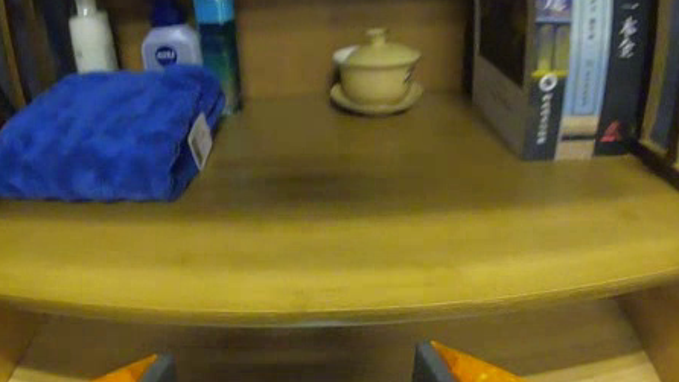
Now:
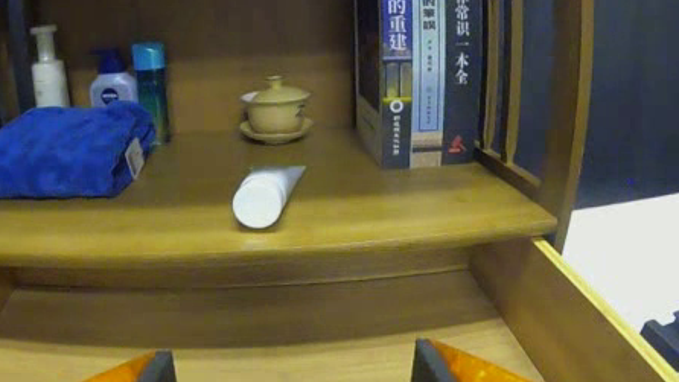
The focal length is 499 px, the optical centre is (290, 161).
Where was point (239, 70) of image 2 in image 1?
[328, 20]
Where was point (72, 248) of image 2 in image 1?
[119, 294]
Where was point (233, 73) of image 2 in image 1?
[321, 24]
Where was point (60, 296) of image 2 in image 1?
hidden
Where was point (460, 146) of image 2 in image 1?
[615, 134]
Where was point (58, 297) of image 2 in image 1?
hidden
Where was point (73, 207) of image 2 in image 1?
[122, 218]
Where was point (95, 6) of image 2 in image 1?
out of view
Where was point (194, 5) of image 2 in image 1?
out of view
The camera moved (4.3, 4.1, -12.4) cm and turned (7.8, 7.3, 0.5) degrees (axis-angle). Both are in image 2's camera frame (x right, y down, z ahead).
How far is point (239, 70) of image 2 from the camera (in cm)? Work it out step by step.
Same point in image 1: (328, 20)
Lens distortion: too large to triangulate
Depth ≈ 67.4 cm
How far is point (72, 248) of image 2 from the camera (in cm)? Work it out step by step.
Same point in image 1: (119, 294)
Lens distortion: too large to triangulate
Depth ≈ 35.2 cm
